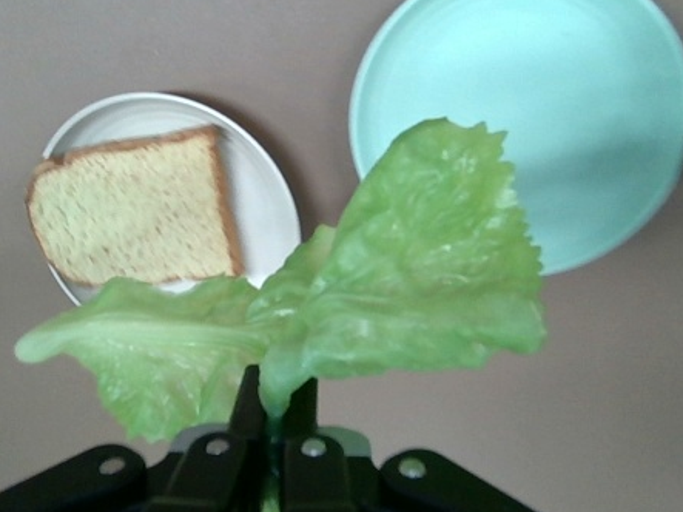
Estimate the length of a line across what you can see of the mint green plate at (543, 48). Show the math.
True span ~ 19.6 cm
Edges: (388, 21), (679, 176)
Span in pixels = sqrt((679 - 388)**2 + (176 - 21)**2) = 330 px
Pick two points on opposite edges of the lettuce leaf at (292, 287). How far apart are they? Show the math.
True span ~ 14.3 cm
Edges: (31, 360), (525, 223)
Span in pixels = sqrt((525 - 31)**2 + (360 - 223)**2) = 513 px
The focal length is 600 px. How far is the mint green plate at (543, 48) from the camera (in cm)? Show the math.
Distance = focal length * true span / span in pixels = 600 * 19.6 / 330 = 35.6 cm
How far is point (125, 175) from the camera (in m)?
0.406
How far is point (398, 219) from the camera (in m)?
0.145
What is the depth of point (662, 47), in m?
0.336
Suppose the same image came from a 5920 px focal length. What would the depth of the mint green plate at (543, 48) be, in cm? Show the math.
Distance = focal length * true span / span in pixels = 5920 * 19.6 / 330 = 351.6 cm
